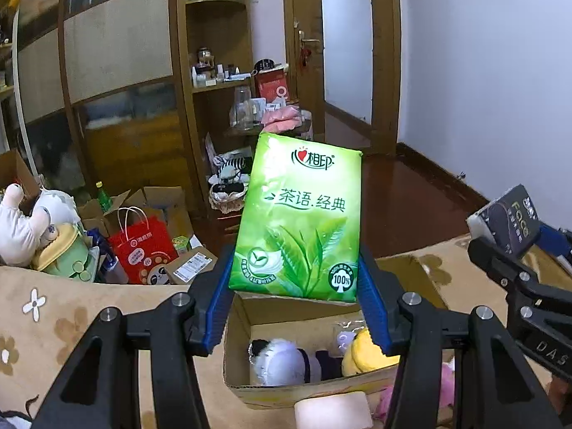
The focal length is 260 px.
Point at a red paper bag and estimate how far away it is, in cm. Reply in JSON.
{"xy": [143, 251], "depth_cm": 80.7}
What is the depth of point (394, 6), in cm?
156.8
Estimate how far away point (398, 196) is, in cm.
155.4
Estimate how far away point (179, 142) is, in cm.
120.6
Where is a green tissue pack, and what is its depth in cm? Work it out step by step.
Position in the image: (299, 216)
Opposite edges: (291, 297), (310, 141)
Size in the image = sqrt((310 - 291)^2 + (297 - 141)^2) = 157 px
Real size: about 6.7 cm
Distance = focal length * real size / size in the image = 260 * 6.7 / 157 = 11.1 cm
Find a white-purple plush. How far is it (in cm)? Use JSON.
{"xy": [275, 363], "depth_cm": 23.8}
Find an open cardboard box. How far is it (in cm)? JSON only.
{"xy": [274, 390], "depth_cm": 17.8}
